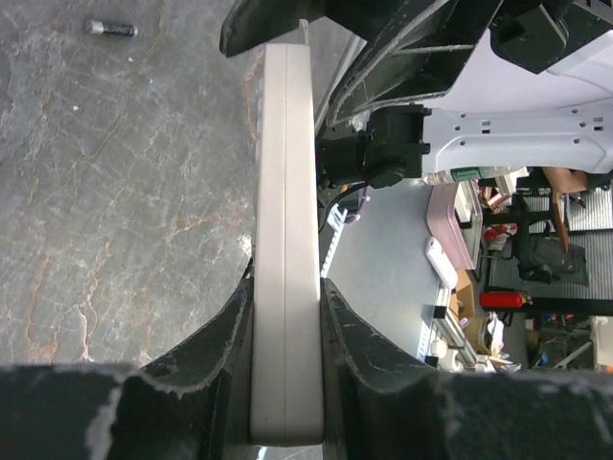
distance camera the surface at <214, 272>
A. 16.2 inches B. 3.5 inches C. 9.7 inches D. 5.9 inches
A.
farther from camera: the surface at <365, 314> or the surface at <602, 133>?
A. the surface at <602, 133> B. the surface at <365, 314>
B.
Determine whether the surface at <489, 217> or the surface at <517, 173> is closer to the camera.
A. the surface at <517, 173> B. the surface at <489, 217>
A.
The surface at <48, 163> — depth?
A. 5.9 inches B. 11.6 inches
B.
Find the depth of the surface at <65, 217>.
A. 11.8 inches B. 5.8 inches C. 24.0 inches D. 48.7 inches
A.
